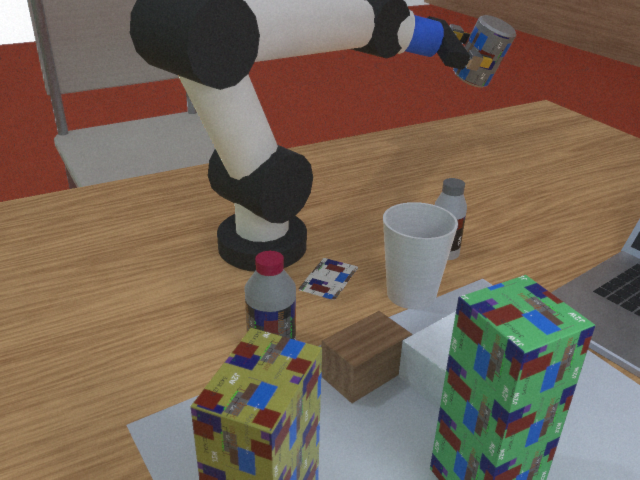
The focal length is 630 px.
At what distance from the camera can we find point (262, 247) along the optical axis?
0.86 meters

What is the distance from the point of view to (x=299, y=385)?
0.46m

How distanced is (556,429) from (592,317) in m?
0.30

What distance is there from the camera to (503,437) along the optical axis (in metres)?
0.48

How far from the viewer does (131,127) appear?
6.001 ft

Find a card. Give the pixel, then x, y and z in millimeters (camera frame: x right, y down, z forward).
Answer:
(328, 278), at (12, 52, 861)

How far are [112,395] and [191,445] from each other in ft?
0.38

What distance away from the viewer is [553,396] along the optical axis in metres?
0.49

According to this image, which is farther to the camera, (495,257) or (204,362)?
(495,257)

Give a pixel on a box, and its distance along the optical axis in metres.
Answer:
(508, 383), 0.461 metres

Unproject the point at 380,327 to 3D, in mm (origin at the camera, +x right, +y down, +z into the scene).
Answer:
(66, 96, 693)

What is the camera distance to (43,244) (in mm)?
921

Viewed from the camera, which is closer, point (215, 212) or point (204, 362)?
point (204, 362)

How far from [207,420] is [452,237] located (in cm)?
41.9

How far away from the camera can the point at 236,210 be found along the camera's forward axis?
34.29 inches

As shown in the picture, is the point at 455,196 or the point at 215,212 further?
the point at 215,212

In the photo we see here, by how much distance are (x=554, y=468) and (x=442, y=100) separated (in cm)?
308.1

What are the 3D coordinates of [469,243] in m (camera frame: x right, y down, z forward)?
(0.224, 0.005, 0.948)

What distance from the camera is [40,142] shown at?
287.5cm
